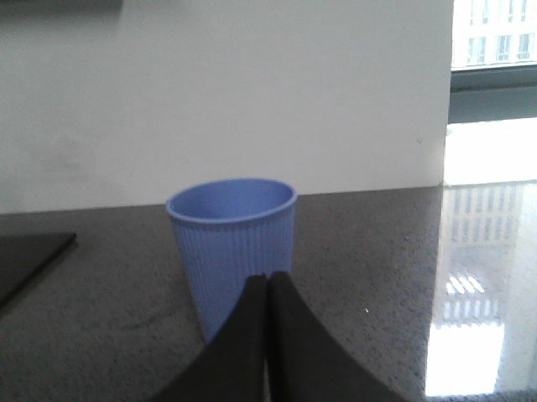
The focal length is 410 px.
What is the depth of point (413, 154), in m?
0.559
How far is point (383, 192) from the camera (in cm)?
56.6
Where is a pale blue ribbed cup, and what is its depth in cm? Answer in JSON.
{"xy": [233, 224], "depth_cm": 22.4}
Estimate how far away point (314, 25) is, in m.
0.512
